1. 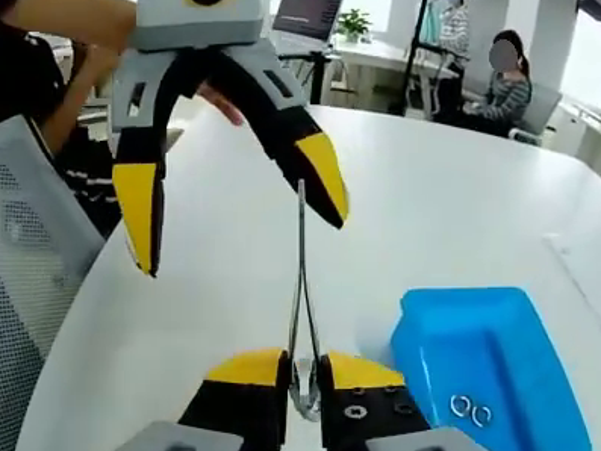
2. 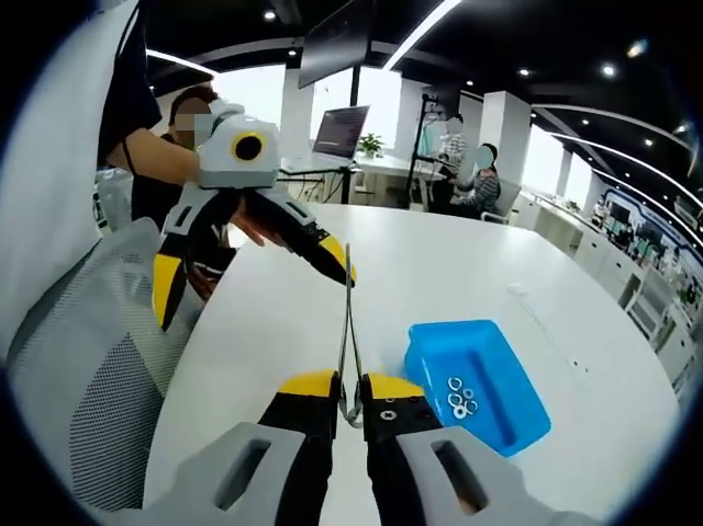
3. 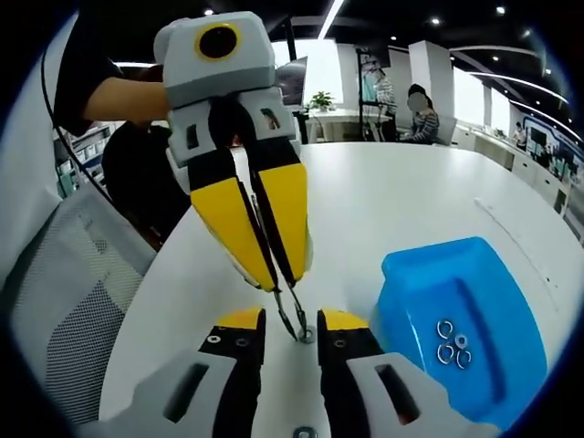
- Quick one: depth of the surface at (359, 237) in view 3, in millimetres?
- 223 mm
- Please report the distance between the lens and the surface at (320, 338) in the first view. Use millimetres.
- 242 mm
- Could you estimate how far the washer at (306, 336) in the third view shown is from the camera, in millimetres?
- 132 mm
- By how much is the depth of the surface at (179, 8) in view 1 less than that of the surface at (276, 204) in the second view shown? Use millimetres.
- 69 mm
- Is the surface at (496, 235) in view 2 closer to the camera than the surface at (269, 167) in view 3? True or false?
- False
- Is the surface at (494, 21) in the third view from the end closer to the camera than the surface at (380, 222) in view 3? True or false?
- False
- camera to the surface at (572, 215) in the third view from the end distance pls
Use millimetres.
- 450 mm
